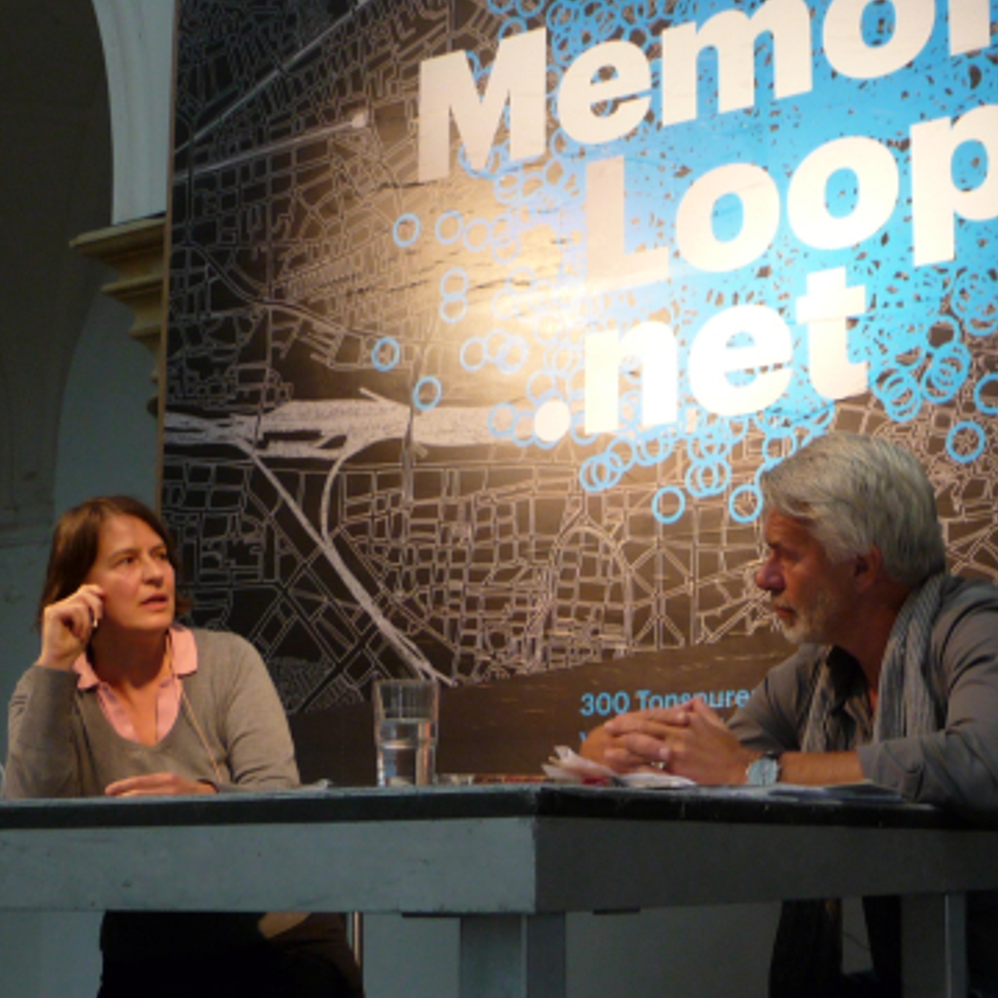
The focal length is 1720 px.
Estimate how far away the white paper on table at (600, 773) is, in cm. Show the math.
Endpoints: (542, 767), (691, 779)
Real span: about 14.6 cm
Apparent span = sqrt((691 - 542)^2 + (779 - 767)^2) = 149 px
Distance = focal length * real span / apparent span = 1720 * 14.6 / 149 = 168.5 cm
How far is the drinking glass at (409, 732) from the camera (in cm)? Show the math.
Endpoints: (405, 679), (405, 785)
Real span: about 10.3 cm
Apparent span = 785 - 679 = 106 px
Distance = focal length * real span / apparent span = 1720 * 10.3 / 106 = 167.1 cm
